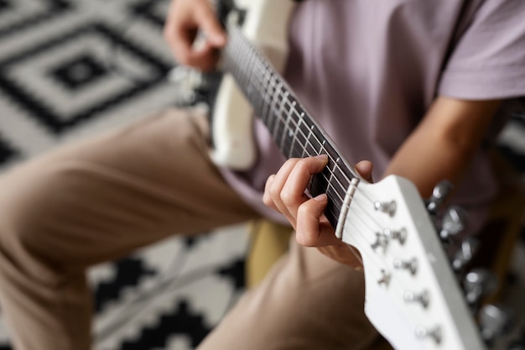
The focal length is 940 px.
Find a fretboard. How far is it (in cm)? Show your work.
Location: (286, 118)
Edge pixels: (229, 28), (343, 199)
Apparent size = √((343 − 229)² + (199 − 28)²) = 206 px
Actual size ≈ 25.0 cm
Depth = focal length × actual size / apparent size = 940 × 25.0 / 206 = 114.1 cm
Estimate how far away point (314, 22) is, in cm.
132.6
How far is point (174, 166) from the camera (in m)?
1.446
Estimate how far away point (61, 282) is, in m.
1.419
